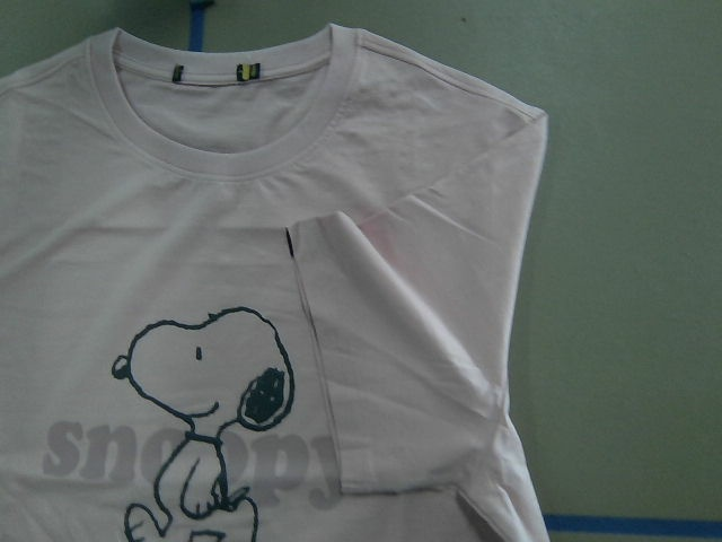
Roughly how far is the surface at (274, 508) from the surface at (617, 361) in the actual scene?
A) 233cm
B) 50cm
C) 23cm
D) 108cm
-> C
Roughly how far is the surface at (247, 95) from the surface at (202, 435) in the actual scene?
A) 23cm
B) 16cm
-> A
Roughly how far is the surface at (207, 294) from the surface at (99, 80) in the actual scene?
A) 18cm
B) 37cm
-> A
